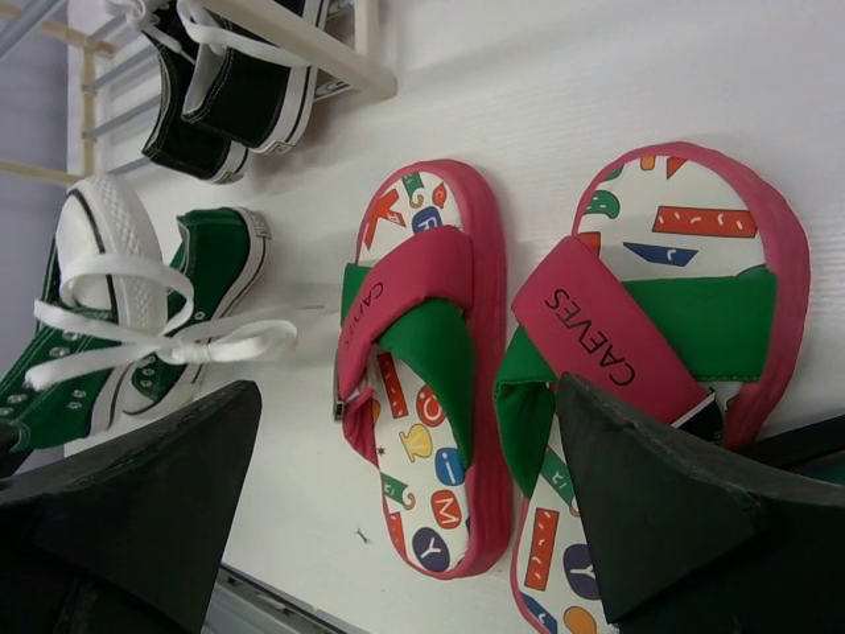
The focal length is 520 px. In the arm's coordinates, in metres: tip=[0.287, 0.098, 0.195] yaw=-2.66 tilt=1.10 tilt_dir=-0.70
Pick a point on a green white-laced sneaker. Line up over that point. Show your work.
Green white-laced sneaker: at (221, 256)
Going straight down, the gripper lands at: (530, 381)
Offset right in the picture ≈ -0.291 m
Offset up in the picture ≈ 0.099 m
Picture right, in the arm's axes = (cos(yaw), sin(yaw)) = (cos(-2.66), sin(-2.66)) = (-0.886, -0.463)
Picture up, in the arm's axes = (-sin(yaw), cos(yaw)) = (0.463, -0.886)
Move = offset right · picture right + offset up · picture up = -0.291 · (-0.886, -0.463) + 0.099 · (0.463, -0.886) = (0.304, 0.047) m
New position = tip + move = (0.287, 0.098) + (0.304, 0.047) = (0.591, 0.145) m
Distance to move = √(0.304² + 0.047²) = 0.308 m
Already lined up (within 0.02 m)? 0.308 ≥ 0.02, so no
